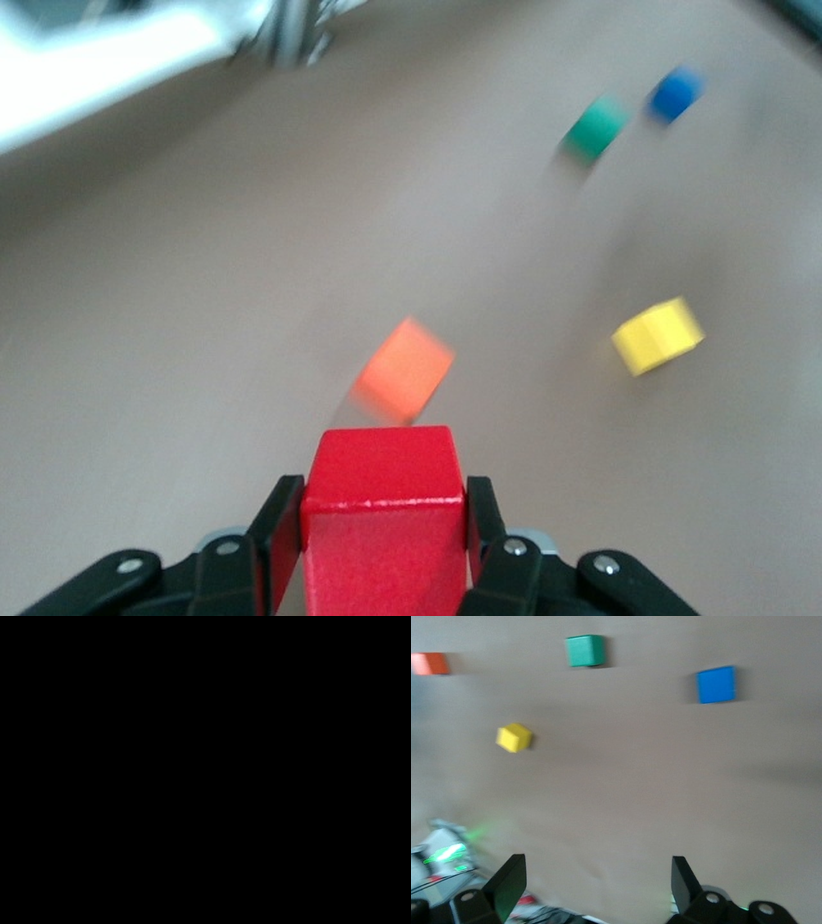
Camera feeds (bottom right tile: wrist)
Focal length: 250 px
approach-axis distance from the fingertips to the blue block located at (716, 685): 23.8 centimeters
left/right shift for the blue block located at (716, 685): right by 16.5 centimeters
